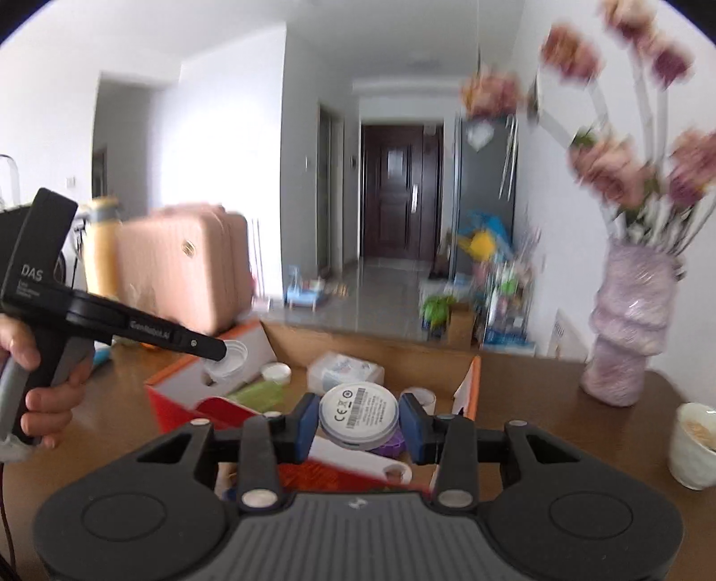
The point at (406, 59) and the dark door at (400, 192): which is further from the camera?
(A) the point at (406, 59)
(B) the dark door at (400, 192)
(B) the dark door at (400, 192)

What's the distance from my viewpoint to the point at (400, 121)?
(A) 784 cm
(B) 211 cm
(C) 406 cm
(D) 1513 cm
(C) 406 cm

How far is the point at (522, 68) from me, looking through this camera?
(A) 269 cm
(B) 179 cm
(B) 179 cm

